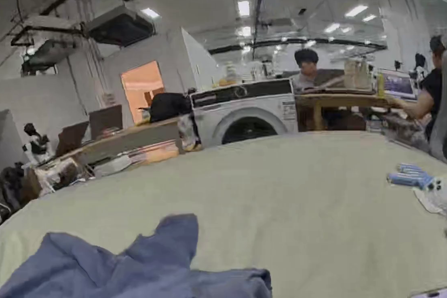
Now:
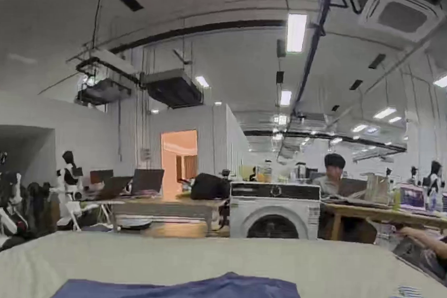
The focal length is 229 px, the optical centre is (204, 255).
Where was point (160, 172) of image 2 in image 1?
[117, 107]
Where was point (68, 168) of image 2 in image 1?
[33, 140]
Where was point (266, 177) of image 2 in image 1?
[229, 80]
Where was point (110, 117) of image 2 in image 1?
[62, 76]
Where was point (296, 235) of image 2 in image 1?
[274, 134]
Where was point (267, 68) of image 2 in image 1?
out of view
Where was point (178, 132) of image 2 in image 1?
[137, 69]
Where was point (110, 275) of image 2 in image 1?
[68, 221]
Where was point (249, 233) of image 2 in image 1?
[223, 143]
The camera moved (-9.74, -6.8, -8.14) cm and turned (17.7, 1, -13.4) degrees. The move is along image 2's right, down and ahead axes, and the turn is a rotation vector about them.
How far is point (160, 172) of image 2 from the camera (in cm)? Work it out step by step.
Same point in image 1: (117, 107)
Lens distortion: too large to triangulate
Depth ≈ 179.5 cm
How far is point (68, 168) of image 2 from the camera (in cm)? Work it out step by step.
Same point in image 1: (33, 140)
Lens distortion: too large to triangulate
Depth ≈ 332.3 cm
